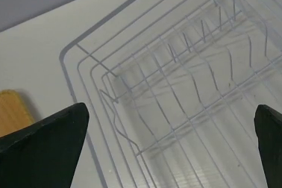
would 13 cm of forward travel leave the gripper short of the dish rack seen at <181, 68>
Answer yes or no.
Yes
